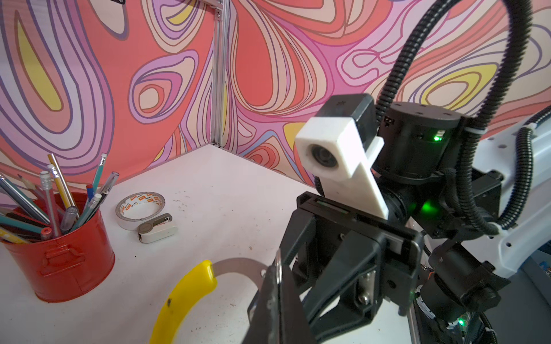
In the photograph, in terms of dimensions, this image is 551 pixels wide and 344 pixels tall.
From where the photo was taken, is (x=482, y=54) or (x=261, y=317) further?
(x=482, y=54)

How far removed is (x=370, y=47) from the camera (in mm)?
521

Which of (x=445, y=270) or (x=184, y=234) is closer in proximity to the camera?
(x=445, y=270)

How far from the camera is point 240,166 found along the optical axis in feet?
2.268

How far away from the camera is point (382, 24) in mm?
494

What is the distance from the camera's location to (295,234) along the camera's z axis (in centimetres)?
14.6

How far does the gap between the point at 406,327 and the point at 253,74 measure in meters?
0.745

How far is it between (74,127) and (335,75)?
26.08 inches

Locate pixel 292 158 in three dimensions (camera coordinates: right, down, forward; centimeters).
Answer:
(5.7, -3.7, 74.3)

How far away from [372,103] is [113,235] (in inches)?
19.21

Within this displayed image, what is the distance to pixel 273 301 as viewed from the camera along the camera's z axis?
7.1cm

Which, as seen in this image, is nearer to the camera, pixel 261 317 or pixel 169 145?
pixel 261 317

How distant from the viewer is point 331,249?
0.512 feet

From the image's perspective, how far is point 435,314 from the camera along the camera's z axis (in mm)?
350

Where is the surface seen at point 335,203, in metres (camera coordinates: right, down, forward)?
(0.049, 0.028, 0.163)

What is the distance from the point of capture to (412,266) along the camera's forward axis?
12.8cm

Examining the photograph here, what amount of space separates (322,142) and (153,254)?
398 mm

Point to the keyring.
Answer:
[235,265]
